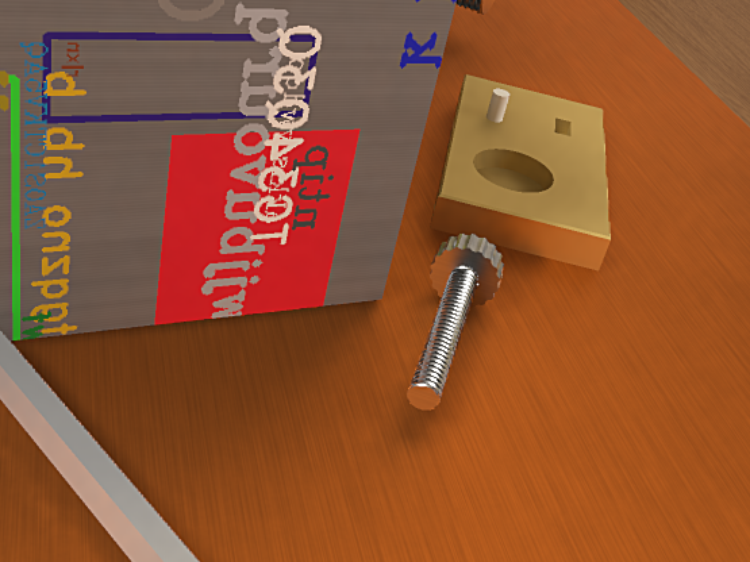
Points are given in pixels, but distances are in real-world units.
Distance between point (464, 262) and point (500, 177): 52 millimetres
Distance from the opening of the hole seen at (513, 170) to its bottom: 5 millimetres
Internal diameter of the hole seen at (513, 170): 20 millimetres
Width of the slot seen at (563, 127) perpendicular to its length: 4 millimetres
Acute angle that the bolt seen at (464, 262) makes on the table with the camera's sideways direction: 75 deg
